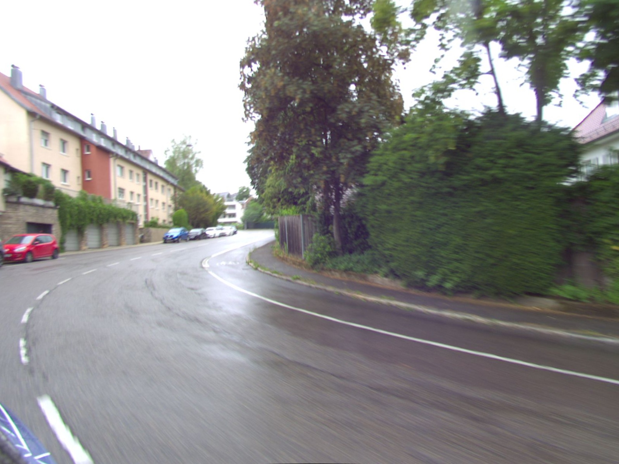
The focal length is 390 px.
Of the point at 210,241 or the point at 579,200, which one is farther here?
the point at 210,241

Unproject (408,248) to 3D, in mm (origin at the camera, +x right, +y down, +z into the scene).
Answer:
(2487, 411, 9657)

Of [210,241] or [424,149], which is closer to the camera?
[424,149]

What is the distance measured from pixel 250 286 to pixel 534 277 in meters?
7.44

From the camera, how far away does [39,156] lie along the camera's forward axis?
33.4 metres

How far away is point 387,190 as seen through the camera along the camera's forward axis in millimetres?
9971

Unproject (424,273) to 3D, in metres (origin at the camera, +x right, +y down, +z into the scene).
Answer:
(2.80, 0.97, 9.35)

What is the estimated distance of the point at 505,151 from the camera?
8073mm

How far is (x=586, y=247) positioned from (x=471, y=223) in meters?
2.42

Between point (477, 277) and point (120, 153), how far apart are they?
51.2 meters

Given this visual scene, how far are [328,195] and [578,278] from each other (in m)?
7.86

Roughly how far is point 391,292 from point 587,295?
4.12 m

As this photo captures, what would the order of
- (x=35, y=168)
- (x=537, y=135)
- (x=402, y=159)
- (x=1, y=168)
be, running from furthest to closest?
(x=35, y=168) > (x=1, y=168) > (x=402, y=159) > (x=537, y=135)

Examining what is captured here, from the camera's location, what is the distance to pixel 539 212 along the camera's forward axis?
24.4ft

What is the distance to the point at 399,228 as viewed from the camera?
9853 mm

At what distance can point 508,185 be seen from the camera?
771 cm

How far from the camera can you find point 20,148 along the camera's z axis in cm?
3197

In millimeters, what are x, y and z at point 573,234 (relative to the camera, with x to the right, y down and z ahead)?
(5323, 61, 7677)

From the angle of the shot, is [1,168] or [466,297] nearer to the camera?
[466,297]

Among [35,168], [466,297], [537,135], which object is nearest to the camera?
[537,135]

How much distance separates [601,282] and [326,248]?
8.06 meters

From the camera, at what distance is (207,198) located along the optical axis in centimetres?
6971

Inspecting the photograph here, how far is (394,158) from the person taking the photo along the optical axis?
9603 mm
